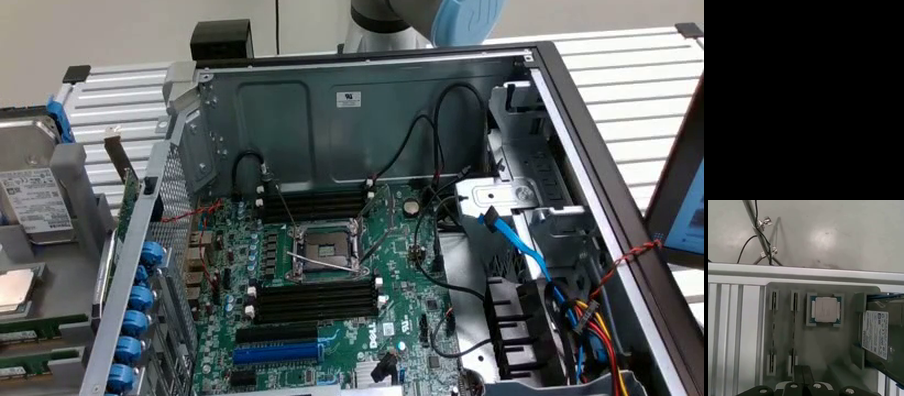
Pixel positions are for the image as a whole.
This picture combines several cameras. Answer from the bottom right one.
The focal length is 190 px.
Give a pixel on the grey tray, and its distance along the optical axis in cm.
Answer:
[824, 348], 33.5 cm

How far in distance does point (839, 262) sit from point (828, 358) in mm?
984

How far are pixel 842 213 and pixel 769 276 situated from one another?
3.636ft

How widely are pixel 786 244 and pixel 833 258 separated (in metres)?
0.317

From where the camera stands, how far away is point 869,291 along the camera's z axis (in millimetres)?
348

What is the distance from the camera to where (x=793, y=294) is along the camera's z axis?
31.0cm

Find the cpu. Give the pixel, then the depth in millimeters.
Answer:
[825,310], 324 millimeters

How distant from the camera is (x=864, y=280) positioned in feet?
1.169

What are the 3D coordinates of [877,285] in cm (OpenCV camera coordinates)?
(13.1, -2.4, 35.9)

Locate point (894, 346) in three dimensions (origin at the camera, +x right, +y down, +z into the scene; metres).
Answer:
(0.105, 0.059, 0.232)

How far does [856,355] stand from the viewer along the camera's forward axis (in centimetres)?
32.4

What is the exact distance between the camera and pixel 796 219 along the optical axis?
122.6 centimetres

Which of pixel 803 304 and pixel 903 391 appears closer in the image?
pixel 803 304

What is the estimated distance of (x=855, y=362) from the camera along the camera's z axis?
0.327 meters

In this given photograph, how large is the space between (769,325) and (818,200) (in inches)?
45.99

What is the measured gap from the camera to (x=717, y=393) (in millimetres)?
320

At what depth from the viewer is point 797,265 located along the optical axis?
120.5 centimetres

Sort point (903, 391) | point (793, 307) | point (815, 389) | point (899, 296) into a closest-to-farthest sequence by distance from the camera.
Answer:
point (815, 389)
point (899, 296)
point (793, 307)
point (903, 391)

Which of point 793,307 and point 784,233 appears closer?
point 793,307
